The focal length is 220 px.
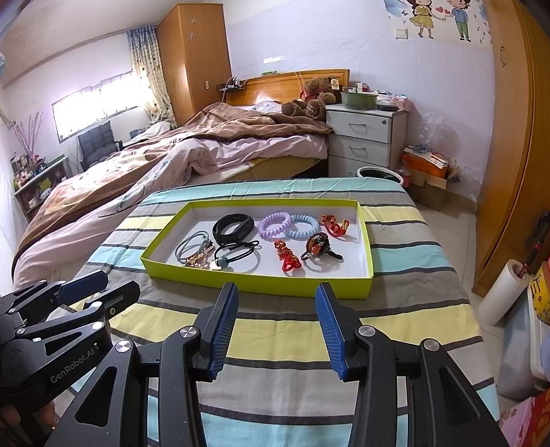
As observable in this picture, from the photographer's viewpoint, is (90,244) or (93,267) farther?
(90,244)

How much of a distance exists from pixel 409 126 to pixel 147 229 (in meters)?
1.536

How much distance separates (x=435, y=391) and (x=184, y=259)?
0.303m

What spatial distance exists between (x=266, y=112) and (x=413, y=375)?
5.914 ft

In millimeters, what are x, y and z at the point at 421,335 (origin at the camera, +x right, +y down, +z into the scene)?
(140, 106, 161)

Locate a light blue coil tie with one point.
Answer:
(305, 225)

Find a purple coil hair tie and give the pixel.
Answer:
(275, 224)

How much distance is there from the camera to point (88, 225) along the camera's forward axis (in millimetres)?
526

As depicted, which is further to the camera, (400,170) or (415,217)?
(400,170)

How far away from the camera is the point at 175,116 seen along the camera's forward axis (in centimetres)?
240.9

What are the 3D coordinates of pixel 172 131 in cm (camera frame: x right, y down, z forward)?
(-100.1, -90.8, 191.0)

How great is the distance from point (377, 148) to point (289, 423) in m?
1.222

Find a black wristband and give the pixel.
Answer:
(232, 226)

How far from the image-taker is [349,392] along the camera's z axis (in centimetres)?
13.5

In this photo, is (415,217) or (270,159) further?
(270,159)

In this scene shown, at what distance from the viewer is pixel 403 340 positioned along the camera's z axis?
162 mm

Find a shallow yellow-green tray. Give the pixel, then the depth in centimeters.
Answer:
[254, 280], 21.9 centimeters

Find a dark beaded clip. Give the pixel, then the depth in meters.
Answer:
(317, 247), 0.250 meters

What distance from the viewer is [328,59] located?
1.399 meters

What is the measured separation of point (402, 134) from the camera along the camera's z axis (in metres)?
1.156

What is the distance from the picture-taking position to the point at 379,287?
21.8 cm

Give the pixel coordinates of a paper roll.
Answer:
[503,294]

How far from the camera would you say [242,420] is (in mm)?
123
